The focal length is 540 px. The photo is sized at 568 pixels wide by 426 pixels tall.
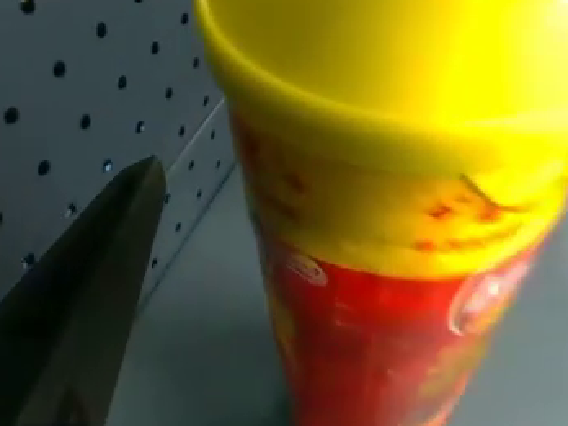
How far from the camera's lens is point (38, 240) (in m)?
0.218

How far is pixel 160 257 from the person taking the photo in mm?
297

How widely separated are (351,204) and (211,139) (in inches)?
9.45

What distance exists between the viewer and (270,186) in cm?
9.3

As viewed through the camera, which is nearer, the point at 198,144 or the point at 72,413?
the point at 72,413

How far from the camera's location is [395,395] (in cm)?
14.1

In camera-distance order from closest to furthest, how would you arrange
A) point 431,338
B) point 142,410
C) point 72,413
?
point 72,413 < point 431,338 < point 142,410

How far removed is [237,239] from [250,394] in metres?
0.093

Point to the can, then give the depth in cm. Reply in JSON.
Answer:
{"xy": [417, 275], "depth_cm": 9.7}

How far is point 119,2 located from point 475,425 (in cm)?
23.4

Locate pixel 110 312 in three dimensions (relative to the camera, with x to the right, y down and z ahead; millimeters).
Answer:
(-30, 17, 97)

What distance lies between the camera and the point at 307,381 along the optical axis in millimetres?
153

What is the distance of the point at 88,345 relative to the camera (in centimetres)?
8.8

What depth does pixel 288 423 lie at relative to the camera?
246 mm

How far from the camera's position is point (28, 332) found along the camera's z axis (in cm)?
8.2

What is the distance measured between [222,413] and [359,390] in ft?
0.421

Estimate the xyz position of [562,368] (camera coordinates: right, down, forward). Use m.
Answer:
(0.131, 0.074, 0.244)

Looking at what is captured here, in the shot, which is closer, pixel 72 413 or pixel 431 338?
pixel 72 413
